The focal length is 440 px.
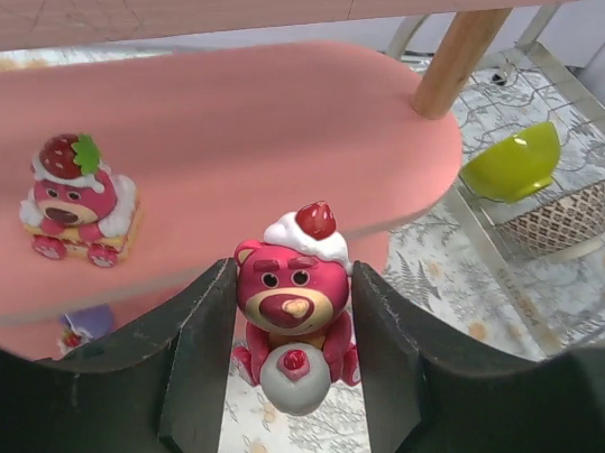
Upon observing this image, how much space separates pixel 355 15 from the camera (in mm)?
133

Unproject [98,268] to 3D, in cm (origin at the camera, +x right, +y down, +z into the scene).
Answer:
(-10.9, 2.2, 23.3)

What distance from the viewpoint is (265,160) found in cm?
28.9

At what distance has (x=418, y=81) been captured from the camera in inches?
14.28

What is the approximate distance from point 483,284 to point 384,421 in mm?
452

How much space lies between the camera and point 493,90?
27.34 inches

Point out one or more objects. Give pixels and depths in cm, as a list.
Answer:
- strawberry-hatted pink toy (71, 199): 19.9 cm

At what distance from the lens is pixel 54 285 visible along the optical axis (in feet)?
0.734

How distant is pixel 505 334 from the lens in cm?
47.8

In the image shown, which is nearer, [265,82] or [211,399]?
[211,399]

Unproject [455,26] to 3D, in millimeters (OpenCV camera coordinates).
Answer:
(101, -132, 287)

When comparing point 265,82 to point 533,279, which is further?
point 533,279

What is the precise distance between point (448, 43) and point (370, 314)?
251 mm

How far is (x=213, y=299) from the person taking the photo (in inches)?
4.40

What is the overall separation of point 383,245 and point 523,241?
0.145 meters

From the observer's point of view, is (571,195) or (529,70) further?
(529,70)

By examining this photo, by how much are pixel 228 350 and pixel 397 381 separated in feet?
0.207

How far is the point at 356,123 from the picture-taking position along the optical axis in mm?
323
